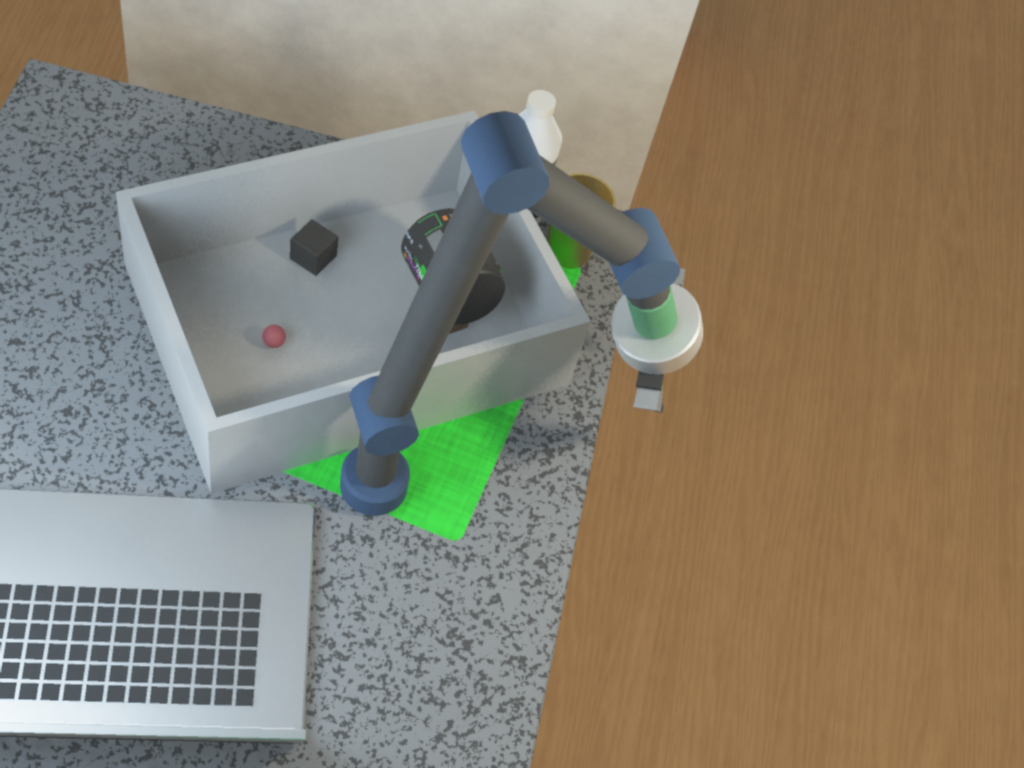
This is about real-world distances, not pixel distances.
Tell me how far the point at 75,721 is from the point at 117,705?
0.04 meters

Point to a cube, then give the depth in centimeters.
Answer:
(313, 247), 156.6 centimeters

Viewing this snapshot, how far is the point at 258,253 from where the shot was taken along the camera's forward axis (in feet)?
5.24

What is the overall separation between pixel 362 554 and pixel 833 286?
1.41 m

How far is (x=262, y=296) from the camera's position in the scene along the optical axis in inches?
61.67

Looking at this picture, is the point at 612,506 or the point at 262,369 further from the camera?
the point at 612,506

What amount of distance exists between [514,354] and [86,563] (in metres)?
0.46

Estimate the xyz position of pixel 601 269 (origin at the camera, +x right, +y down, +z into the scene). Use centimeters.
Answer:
(10.3, -13.2, 166.0)

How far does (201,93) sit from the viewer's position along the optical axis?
2.13m

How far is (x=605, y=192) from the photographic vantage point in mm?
1607

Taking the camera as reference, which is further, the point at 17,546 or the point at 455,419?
the point at 455,419

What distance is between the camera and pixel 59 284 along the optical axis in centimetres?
153.9

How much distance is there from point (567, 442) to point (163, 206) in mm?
487

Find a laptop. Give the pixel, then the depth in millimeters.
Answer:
[154,617], 1341 millimeters

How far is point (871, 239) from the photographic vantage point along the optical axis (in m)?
2.65

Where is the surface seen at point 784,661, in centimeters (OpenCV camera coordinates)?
(40.9, 41.6, 216.5)

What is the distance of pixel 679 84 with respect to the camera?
2797mm

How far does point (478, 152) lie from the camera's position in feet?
3.50
